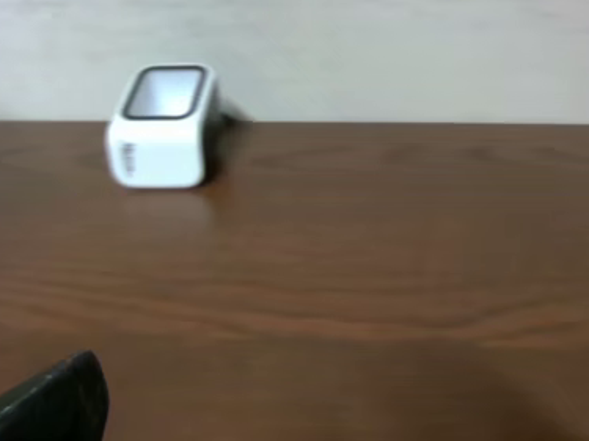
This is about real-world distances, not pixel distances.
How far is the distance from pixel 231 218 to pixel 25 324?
0.553ft

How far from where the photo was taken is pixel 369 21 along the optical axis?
1.772 ft

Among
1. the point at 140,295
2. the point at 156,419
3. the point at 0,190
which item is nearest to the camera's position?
the point at 156,419

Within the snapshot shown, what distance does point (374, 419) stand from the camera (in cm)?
27.4

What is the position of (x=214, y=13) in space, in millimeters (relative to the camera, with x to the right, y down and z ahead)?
(-88, -230, 567)

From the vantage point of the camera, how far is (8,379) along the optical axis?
32.3 cm

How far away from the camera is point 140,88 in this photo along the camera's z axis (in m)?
0.516

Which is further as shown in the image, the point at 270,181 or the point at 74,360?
the point at 270,181

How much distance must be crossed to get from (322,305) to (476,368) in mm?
109

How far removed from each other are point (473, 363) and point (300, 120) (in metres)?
0.397

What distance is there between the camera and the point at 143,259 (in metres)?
0.413

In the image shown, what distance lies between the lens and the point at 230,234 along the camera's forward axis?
0.433 metres

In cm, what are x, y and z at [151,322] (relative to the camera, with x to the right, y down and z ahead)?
(-9.4, 6.7, 35.3)

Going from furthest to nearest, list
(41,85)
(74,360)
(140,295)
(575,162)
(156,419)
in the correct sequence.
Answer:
(41,85) > (575,162) > (140,295) > (156,419) > (74,360)

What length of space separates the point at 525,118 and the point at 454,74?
3.98 inches

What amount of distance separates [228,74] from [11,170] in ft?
0.826

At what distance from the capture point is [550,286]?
0.344 m

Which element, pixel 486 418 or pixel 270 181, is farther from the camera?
pixel 270 181

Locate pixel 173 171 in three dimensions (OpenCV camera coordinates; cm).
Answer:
(-11.1, -4.6, 48.9)

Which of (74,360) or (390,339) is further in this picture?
(390,339)

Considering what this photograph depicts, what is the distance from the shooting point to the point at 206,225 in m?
0.447

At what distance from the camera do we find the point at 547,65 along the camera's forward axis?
53.0 cm

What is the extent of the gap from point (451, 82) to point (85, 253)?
1.354 feet
